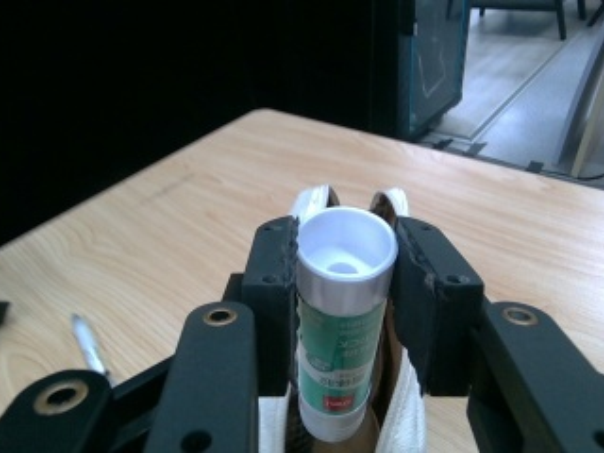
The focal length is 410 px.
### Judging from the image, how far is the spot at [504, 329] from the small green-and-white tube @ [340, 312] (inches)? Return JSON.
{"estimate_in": 1.5}

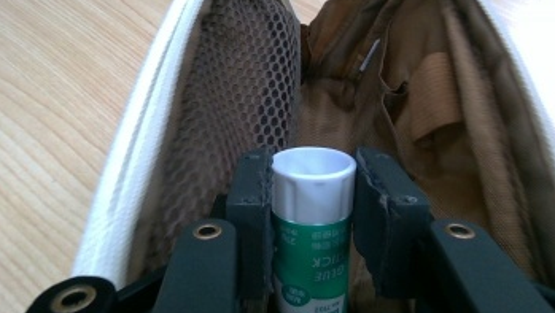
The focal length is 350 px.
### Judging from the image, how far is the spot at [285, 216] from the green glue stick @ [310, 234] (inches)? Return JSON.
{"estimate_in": 0.3}

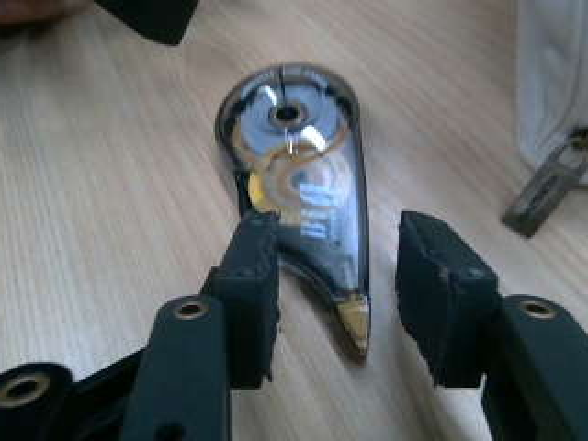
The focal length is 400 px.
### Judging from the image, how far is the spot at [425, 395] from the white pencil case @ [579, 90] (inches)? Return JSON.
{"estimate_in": 3.2}

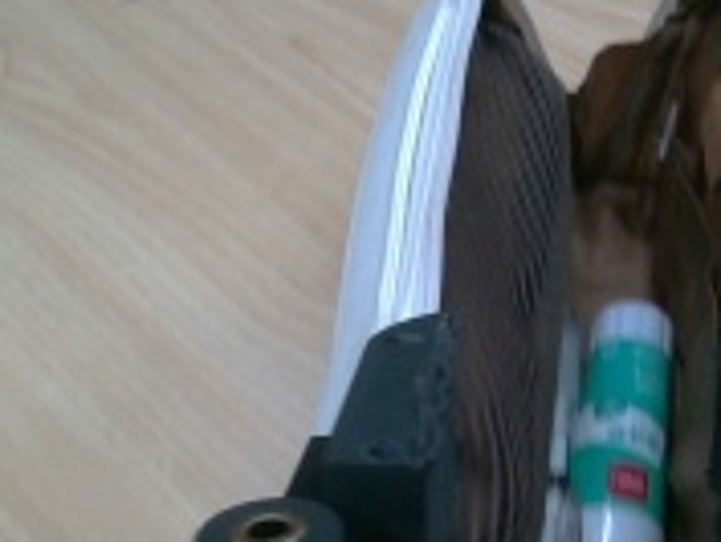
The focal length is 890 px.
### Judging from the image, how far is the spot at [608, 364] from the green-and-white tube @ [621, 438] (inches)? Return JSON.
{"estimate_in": 1.0}

